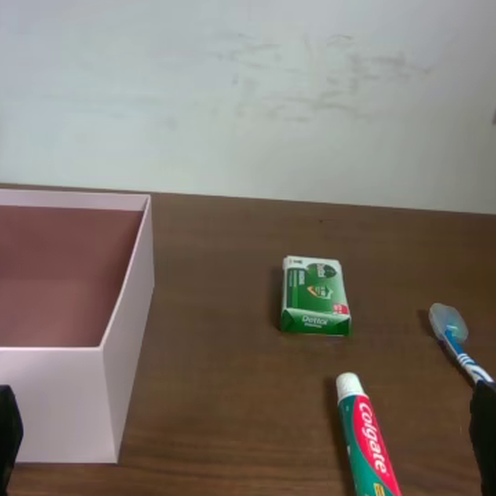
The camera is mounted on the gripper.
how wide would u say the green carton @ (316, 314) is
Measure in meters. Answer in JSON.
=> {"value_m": 0.053}
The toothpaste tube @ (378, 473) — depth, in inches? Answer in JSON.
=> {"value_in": 9.7}
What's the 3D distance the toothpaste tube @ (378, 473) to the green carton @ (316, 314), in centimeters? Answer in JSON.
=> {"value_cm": 13.8}
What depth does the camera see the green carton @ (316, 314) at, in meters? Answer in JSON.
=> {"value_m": 0.365}
